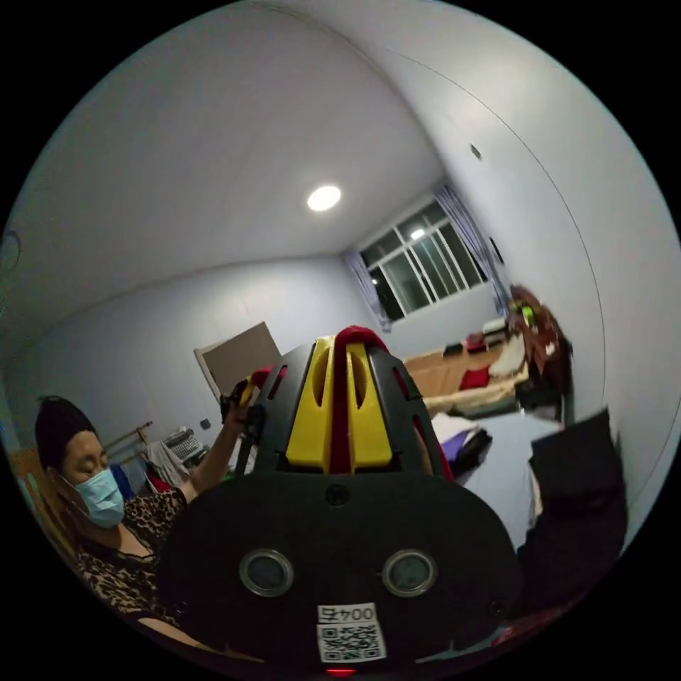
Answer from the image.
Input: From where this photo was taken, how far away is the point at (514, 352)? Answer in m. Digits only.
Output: 1.32
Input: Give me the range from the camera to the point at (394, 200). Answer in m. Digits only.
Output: 2.52
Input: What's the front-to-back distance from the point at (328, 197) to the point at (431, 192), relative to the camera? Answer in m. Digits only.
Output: 0.35
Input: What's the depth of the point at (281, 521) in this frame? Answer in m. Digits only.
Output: 0.04
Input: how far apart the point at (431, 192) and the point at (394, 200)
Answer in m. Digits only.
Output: 0.65
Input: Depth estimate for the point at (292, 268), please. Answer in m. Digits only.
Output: 3.06
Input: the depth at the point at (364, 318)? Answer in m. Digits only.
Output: 3.73
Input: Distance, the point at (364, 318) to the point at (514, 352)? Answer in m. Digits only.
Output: 2.68
